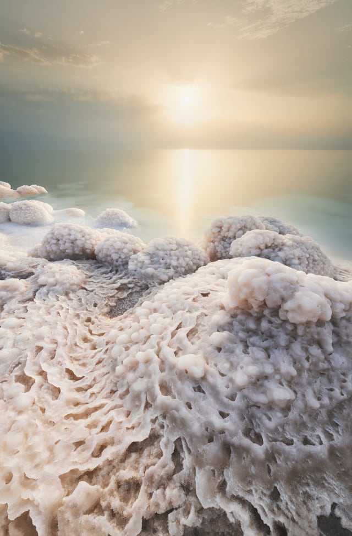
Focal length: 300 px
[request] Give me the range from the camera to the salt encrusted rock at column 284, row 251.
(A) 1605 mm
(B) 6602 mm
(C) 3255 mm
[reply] A
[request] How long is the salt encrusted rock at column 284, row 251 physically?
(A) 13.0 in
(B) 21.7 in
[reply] B
